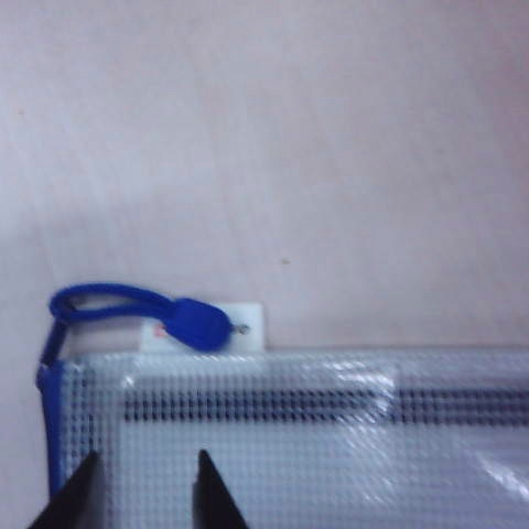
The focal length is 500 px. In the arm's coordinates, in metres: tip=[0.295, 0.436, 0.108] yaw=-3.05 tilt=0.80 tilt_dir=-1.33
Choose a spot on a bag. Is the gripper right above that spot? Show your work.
Bag: pixel (315, 442)
Spot straight below the gripper: (205, 430)
Offset right in the image: about 0.034 m
Offset up in the image: about -0.002 m
Image right, in the arm's axes = (cos(yaw), sin(yaw)) = (cos(-3.05), sin(-3.05)) = (-0.996, -0.091)
Image up, in the arm's axes = (-sin(yaw), cos(yaw)) = (0.091, -0.996)
Move = offset right * image right + offset up * image up = 0.034 * (-0.996, -0.091) + (-0.002) * (0.091, -0.996) = (-0.034, -0.001) m
New position = tip + move = (0.295, 0.436) + (-0.034, -0.001) = (0.261, 0.435) m
Distance to move = sqrt((-0.034)^2 + (-0.001)^2) = 0.034 m
Lined up (within 0.02 m)? 0.034 >= 0.02, so no
